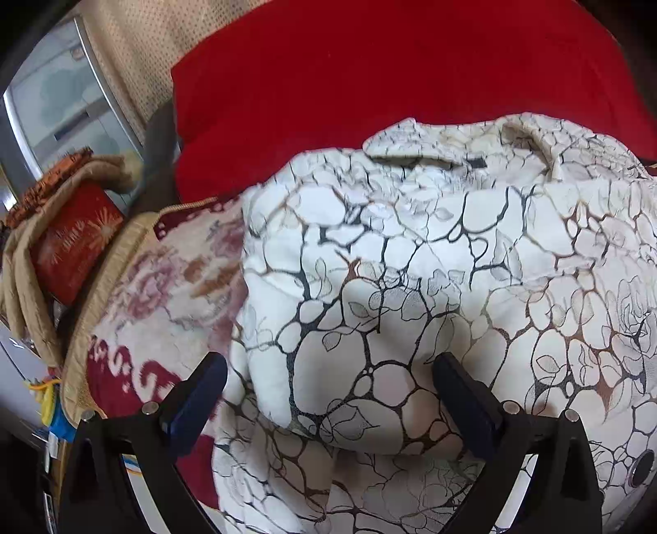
Figure out whether the surface at (483, 101) or the surface at (231, 133) is nearer the camera.
the surface at (483, 101)
camera distance: the surface at (173, 341) less than the surface at (263, 171)? Yes or no?
yes
What's the camera depth reading for the surface at (166, 399), in inches?
about 2.6 inches
Can you tell how far the surface at (311, 483) is from the camera, in inches?
about 3.5 inches
how far apart the surface at (364, 218) and the surface at (263, 171)
In inches, please.
about 14.9 inches
